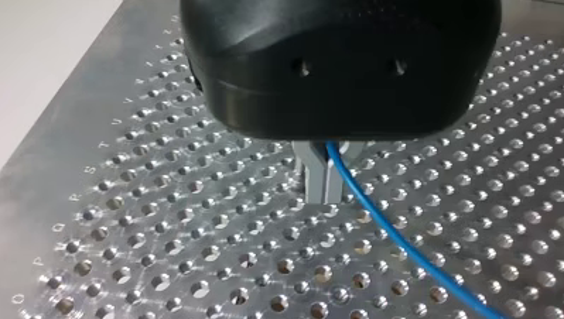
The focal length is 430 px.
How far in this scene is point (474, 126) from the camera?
29.9 centimetres

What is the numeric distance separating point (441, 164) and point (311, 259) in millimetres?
112

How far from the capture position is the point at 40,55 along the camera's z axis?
334 millimetres

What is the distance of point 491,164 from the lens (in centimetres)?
28.1

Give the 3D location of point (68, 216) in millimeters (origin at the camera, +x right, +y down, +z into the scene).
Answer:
(-116, 31, 238)

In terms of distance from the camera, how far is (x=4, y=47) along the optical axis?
34.0cm

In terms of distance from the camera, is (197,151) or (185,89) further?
(185,89)

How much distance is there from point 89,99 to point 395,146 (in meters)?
0.206

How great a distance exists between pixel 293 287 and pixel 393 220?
73mm

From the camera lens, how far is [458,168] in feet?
0.897

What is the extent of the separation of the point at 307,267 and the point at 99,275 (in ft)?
0.346

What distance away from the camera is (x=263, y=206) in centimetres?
24.8

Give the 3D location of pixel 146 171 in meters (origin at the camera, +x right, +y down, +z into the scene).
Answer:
(-0.081, 0.007, 0.259)

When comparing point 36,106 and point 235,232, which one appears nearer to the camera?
point 235,232

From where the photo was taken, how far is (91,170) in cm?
25.8

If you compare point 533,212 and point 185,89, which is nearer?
point 533,212

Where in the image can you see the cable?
(404,246)

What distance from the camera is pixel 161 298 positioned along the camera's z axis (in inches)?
8.36
